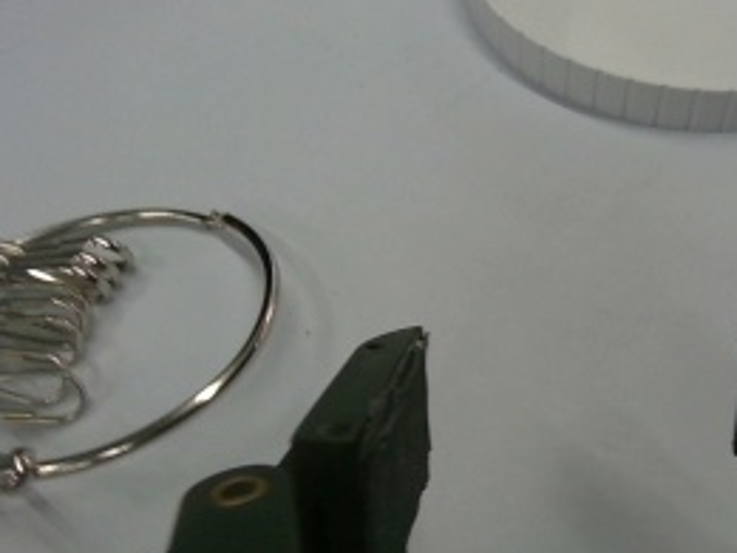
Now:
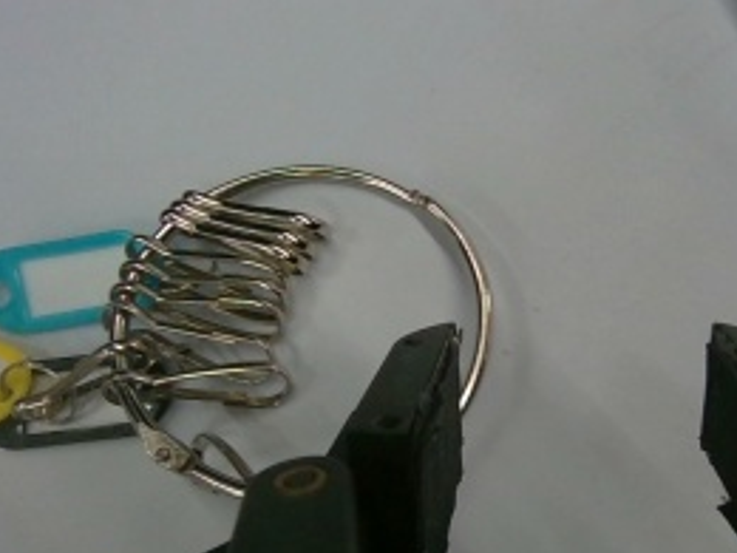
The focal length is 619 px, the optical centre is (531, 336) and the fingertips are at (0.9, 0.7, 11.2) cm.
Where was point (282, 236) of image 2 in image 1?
[81, 258]
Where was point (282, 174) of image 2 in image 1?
[85, 222]
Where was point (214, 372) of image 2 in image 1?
[8, 395]
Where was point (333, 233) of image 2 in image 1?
[136, 261]
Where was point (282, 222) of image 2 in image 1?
[80, 251]
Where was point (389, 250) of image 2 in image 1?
[193, 271]
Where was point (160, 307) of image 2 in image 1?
out of view
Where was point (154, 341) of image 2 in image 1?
out of view
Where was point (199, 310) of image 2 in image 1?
out of view
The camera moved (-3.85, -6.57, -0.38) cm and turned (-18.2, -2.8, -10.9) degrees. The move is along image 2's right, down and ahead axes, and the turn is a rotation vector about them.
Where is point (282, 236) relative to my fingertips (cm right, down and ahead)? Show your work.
Same point in image 1: (81, 258)
Lens distortion: small
Without the rotation = (81, 258) rotated by (18.2, 2.8, 10.9) degrees = (120, -42)
Shift in y = -42 − 236 = -278 px
Pixels from centre = -42 − 336 = -378 px
Depth = (focal length × move down − pixels from centre × move ahead) ÷ shift = (619 × (-6.57) − (-378) × (-0.38)) ÷ (-278) = (-4066.83 − 143.64) ÷ (-278) = -4210.47 ÷ (-278) = 15.1 cm
Right of the camera = (x − centre x) × depth ÷ focal length = (282 − 531) × 15.1 ÷ 619 = -6.1 cm
Down from the camera = (y − centre y) × depth ÷ focal length = (236 − 336) × 15.1 ÷ 619 = -2.4 cm
From the fingertips = (right, down, depth) − fingertips = (-6.1, -2.4, 15.1) − (0.9, 0.7, 11.2) = (-7.0, -3.1, 3.9) cm
Would the fingertips close on that exact spot? no
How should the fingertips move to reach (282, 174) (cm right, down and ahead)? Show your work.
Same point in image 1: (85, 222)
Lens distortion: small
Without the rotation = (85, 222) rotated by (18.2, 2.8, 10.9) degrees = (123, -86)
Shift in y = -86 − 174 = -260 px
Pixels from centre = -86 − 336 = -422 px
Depth = (focal length × move down − pixels from centre × move ahead) ÷ shift = (619 × (-6.57) − (-422) × (-0.38)) ÷ (-260) = (-4066.83 − 160.36) ÷ (-260) = -4227.19 ÷ (-260) = 16.3 cm
Right of the camera = (x − centre x) × depth ÷ focal length = (282 − 531) × 16.3 ÷ 619 = -6.6 cm
Down from the camera = (y − centre y) × depth ÷ focal length = (174 − 336) × 16.3 ÷ 619 = -4.3 cm
From the fingertips = (right, down, depth) − fingertips = (-6.6, -4.3, 16.3) − (0.9, 0.7, 11.2) = (-7.5, -5.0, 5.1) cm
Would the fingertips close on that exact spot? no
